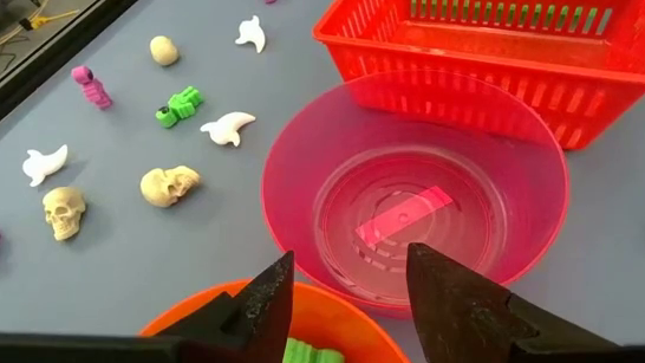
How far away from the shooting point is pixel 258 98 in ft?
0.888

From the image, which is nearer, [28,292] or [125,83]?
[28,292]

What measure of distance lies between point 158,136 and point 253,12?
0.148 metres

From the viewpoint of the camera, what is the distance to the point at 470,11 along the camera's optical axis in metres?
0.258

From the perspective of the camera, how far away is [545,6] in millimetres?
236

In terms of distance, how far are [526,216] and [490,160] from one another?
36 millimetres

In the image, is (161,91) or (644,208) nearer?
(644,208)

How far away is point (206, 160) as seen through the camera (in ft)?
0.804

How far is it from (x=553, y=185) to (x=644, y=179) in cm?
7.3

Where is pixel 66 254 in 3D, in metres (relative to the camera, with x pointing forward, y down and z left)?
(0.221, 0.044, 0.155)

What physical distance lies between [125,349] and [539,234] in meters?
0.149

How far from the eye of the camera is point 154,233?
0.219 metres

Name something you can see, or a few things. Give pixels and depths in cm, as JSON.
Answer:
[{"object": "green trinket", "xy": [313, 360], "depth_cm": 14.9}, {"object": "orange bowl", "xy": [362, 338], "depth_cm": 13.3}, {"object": "pink bowl", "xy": [421, 192], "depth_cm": 19.9}]

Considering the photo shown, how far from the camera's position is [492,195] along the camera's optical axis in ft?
0.619

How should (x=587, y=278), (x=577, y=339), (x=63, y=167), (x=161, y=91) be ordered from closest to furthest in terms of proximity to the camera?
(x=577, y=339) → (x=587, y=278) → (x=63, y=167) → (x=161, y=91)

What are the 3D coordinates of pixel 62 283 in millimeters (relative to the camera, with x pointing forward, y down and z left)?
(210, 58, 150)

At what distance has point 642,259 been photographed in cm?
16.3

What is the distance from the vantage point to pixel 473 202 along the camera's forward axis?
0.190 m
